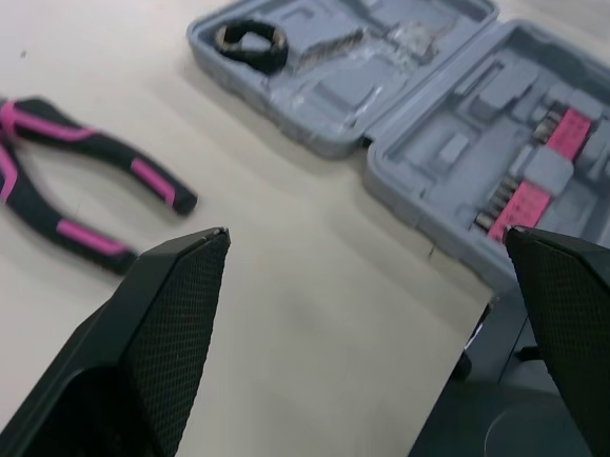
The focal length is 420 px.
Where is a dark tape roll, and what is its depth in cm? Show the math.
Pixel: (268, 61)
Endpoints: (218, 29), (287, 56)
Size in the image = √((287 − 218)² + (56 − 29)²) = 74 px
Real size ≈ 4.3 cm
Depth = focal length × real size ÷ size in the image = 420 × 4.3 ÷ 74 = 24.4 cm
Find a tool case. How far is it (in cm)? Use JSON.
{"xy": [492, 125], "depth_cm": 24.6}
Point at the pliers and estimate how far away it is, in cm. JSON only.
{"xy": [32, 119], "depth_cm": 18.5}
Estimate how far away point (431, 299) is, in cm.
18.9
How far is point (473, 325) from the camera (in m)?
0.186
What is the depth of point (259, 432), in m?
0.151
